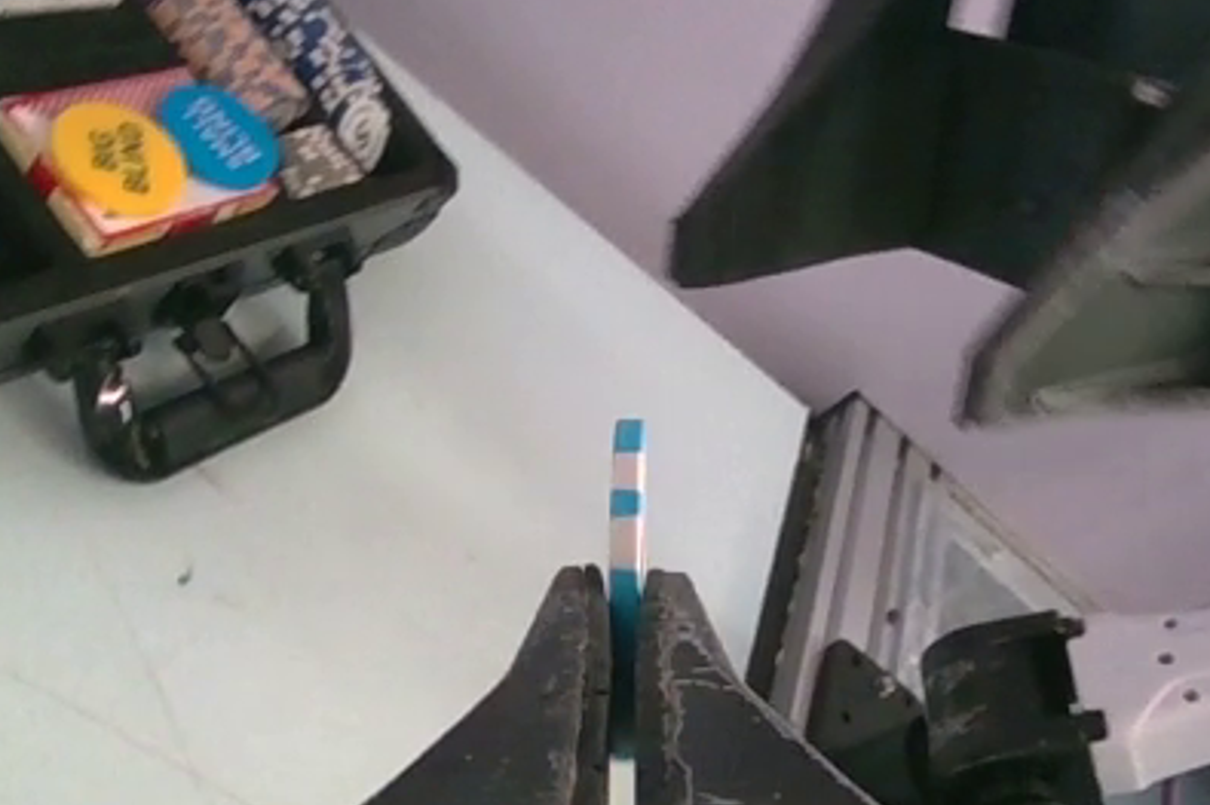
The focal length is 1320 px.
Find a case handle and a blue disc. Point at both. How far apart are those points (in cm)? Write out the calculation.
Case handle: pixel (258, 390), depth ≈ 52.9 cm
Blue disc: pixel (231, 151), depth ≈ 52.7 cm
Difference in the image plane ≈ 9.6 cm
Depth difference = 52.9 − 52.7 = 0.2 cm
Distance = √(difference in the image plane² + depth difference²) = √(9.6² + 0.2²) = 9.6 cm
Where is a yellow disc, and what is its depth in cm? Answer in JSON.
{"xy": [114, 157], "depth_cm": 48.7}
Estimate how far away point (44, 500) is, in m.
0.471
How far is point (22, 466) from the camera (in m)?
0.472
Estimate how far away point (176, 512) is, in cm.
50.3
